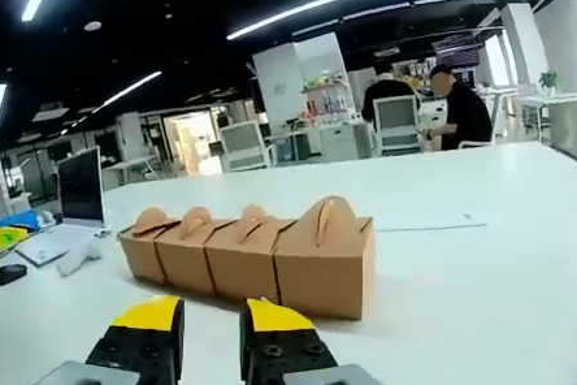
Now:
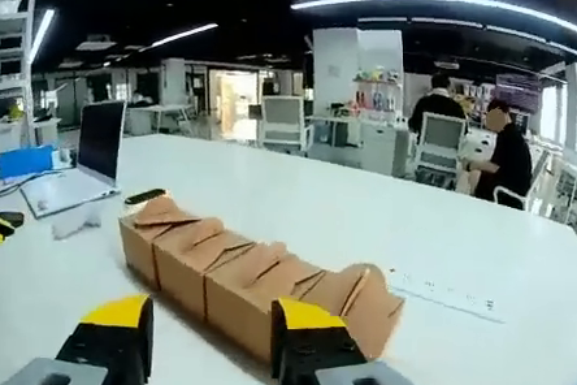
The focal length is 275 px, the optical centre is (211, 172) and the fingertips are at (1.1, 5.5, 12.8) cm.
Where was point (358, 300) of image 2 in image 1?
[329, 222]
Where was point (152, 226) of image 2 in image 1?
[150, 231]
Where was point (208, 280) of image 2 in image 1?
[208, 250]
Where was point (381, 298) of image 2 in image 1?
[348, 218]
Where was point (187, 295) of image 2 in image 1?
[195, 277]
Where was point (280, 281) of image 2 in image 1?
[266, 233]
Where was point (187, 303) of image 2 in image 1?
[196, 286]
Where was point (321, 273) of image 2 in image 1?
[298, 220]
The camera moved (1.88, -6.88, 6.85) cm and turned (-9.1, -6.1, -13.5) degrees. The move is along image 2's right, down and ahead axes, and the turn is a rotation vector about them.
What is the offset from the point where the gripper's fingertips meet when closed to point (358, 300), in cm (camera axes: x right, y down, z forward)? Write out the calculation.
In image 1: (329, 222)
Lens distortion: too large to triangulate
Estimated depth ≈ 18.8 cm
Right of the camera ≈ 12.3 cm
Down from the camera ≈ 10.7 cm
Offset = (right, down, depth) − fingertips = (12.3, 10.7, 18.8) − (1.1, 5.5, 12.8) = (11.2, 5.2, 6.0) cm
Between the fingers? no
